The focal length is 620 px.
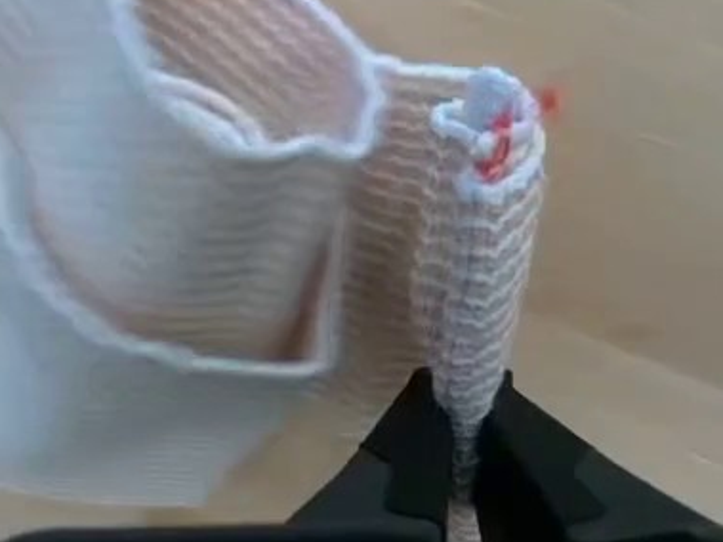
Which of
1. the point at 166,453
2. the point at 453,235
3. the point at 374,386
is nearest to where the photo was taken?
the point at 453,235

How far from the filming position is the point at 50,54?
11.9cm

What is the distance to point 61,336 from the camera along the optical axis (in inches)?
5.38

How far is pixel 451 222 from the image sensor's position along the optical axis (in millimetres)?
84

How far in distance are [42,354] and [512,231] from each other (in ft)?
0.362

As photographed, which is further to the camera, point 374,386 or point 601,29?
point 374,386

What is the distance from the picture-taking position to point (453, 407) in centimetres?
8.8

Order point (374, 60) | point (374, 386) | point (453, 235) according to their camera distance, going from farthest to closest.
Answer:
point (374, 386) > point (374, 60) > point (453, 235)

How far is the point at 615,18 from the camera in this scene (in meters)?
0.094

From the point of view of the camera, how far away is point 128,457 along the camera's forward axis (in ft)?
0.494

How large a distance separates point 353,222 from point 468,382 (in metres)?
0.039

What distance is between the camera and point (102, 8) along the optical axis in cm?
11.2

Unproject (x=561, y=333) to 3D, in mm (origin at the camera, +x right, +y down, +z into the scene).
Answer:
(38, 12, 114)

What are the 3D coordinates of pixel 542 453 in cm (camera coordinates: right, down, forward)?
(2.2, 2.2, 7.2)

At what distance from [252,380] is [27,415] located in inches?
2.34

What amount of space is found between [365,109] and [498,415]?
2.18 inches

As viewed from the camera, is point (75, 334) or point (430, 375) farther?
point (75, 334)

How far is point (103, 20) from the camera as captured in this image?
0.370ft

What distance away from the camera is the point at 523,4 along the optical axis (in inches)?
3.84

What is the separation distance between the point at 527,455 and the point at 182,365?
0.084m

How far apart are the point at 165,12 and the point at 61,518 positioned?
0.141 meters

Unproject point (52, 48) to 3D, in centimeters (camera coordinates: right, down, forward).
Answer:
(-5.7, -4.1, 11.8)
